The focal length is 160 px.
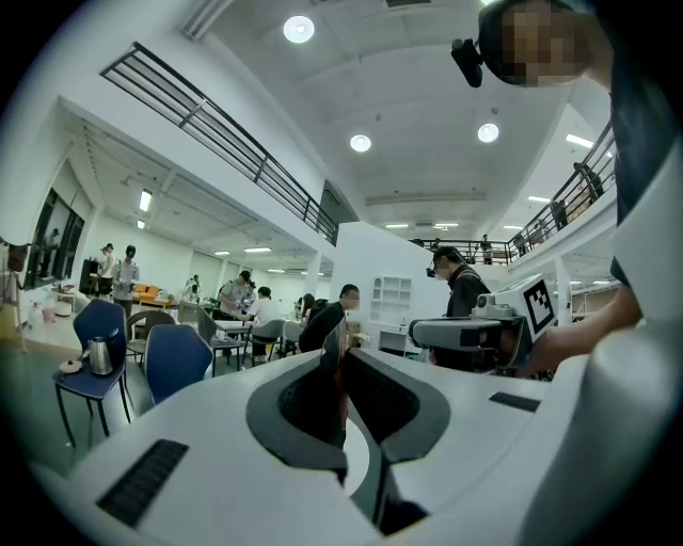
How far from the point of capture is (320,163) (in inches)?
177.50

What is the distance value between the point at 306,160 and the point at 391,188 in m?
3.869

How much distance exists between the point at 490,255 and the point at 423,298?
157.49 inches

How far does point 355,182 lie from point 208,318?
6827 millimetres

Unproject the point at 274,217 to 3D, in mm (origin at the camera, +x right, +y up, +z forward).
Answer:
(-1369, 1061, 3060)

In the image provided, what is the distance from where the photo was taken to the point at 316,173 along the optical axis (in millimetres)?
4707

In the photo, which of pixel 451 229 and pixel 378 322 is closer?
pixel 378 322

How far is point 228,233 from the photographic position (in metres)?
3.815

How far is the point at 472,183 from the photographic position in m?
4.940

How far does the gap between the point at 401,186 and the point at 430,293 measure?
15.632 ft

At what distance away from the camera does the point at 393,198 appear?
7052 millimetres

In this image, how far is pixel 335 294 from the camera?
491.1 cm

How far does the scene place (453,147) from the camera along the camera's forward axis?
3.801 m

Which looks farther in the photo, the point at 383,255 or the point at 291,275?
the point at 291,275

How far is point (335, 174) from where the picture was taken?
5.079 m

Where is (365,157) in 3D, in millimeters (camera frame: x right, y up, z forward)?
(829, 3945, 4983)

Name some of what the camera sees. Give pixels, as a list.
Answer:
- tea bag (338,343)

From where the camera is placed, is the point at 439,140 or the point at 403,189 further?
the point at 403,189
